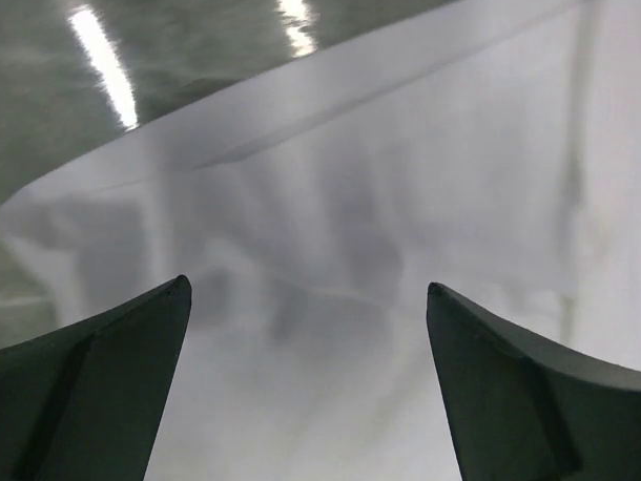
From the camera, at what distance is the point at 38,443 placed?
0.07 m

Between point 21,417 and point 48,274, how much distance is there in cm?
12.1

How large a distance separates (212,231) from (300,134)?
2.15 inches

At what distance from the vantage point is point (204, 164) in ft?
0.53

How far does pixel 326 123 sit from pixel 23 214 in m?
0.12

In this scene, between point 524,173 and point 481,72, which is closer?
point 481,72

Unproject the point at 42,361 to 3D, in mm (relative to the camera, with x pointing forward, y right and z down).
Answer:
(76, -52, 23)

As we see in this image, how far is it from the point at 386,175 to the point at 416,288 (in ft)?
0.21

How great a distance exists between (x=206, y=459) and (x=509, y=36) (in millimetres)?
259

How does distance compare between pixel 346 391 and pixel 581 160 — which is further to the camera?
pixel 346 391

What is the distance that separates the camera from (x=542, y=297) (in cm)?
22.6

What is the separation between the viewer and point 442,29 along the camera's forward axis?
0.16 metres

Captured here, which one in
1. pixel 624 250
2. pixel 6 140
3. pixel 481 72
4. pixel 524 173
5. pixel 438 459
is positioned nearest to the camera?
pixel 6 140

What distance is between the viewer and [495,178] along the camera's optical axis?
18.9 centimetres

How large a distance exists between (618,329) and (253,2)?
0.27 m

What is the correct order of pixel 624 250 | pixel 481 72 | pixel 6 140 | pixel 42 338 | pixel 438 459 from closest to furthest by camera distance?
pixel 42 338 < pixel 6 140 < pixel 481 72 < pixel 624 250 < pixel 438 459

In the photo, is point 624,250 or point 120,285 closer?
point 120,285

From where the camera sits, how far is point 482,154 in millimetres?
183

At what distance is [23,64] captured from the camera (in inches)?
5.43

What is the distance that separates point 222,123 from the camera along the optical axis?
0.516 feet

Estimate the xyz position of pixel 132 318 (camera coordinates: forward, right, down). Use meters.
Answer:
(0.107, -0.049, 0.020)

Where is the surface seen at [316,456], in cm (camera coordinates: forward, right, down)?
(24.7, -0.2, 13.1)

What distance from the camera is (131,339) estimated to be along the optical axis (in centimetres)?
10.6
